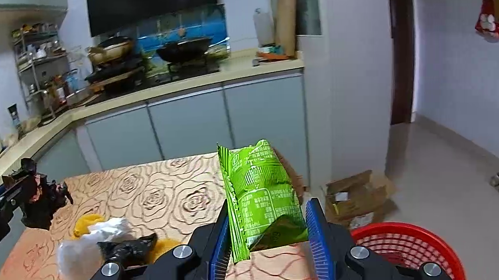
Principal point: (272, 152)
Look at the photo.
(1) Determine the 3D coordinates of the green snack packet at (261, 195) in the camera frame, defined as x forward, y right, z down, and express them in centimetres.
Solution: [10.4, -0.4, 2.1]
